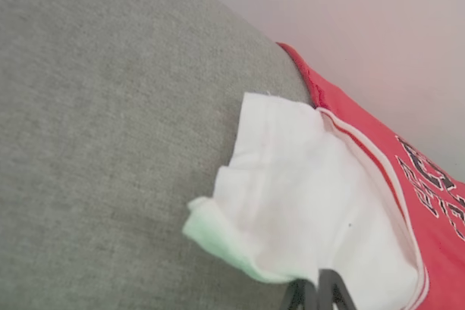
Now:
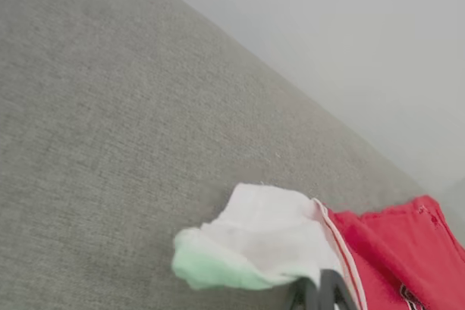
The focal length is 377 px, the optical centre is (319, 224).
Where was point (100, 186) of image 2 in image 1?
out of view
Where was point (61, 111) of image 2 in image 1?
[112, 285]
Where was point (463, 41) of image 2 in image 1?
out of view
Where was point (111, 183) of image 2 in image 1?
out of view
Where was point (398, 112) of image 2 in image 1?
out of view
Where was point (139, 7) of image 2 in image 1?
[203, 83]
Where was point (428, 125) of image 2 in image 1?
out of view
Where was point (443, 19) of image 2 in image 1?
out of view
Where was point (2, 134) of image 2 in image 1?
out of view
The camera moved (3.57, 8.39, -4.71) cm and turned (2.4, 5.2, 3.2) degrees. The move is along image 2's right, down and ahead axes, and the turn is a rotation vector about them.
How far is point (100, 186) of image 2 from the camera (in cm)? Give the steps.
Match in image 1: out of view, so can't triangulate
Depth by eye ≈ 16.5 cm
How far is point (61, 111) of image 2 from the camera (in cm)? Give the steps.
Match in image 1: (112, 285)
Lens distortion: small
Corrected for the turn = (112, 285) rotated by (-2.4, -5.2, -3.2) degrees = (67, 319)
Shift in y = 319 - 111 = 208 px
Pixels from centre = 319 - 224 = 95 px
Depth = (focal length * move down - pixels from centre * move ahead) / shift = (377 * 8.39 - 95 * (-4.71)) / 208 = (3163.03 - (-447.45)) / 208 = 3610.48 / 208 = 17.4 cm
